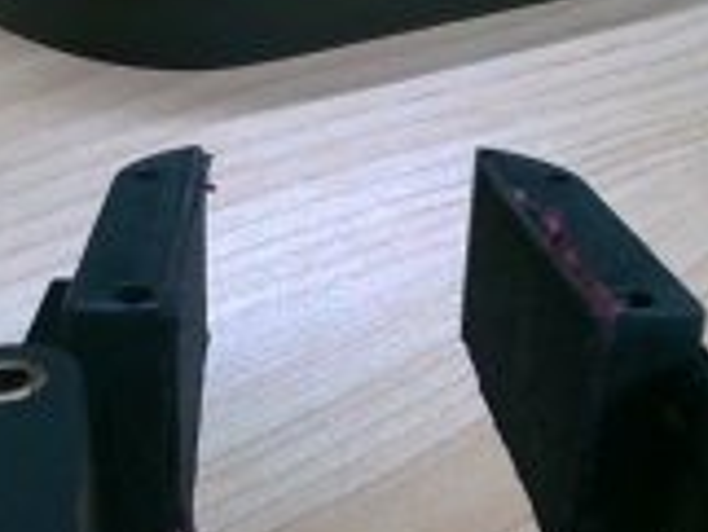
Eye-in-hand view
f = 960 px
how far between the tray at (195, 15) and the spot at pixel (595, 490)
Roughly is fine.
=> 0.16 m.
how far away is the spot at pixel (595, 490) from the camera in this shot
Roughly is fine.
=> 0.08 m.
The spot at pixel (534, 28) nearer to the lens than the tray at (195, 15)? Yes or no?
=> No.
Give the depth of the spot at pixel (600, 59) relative to the camera. Roughly is fine.
=> 0.27 m.
How far does the spot at pixel (182, 125) lie from the point of view of this shot? Roughly is fine.
=> 0.22 m.
What's the depth of the spot at pixel (37, 134) in this frame? Roughly is fine.
=> 0.20 m.
The spot at pixel (248, 490) to the spot at pixel (534, 28), how far? Roughly is fine.
=> 0.16 m.
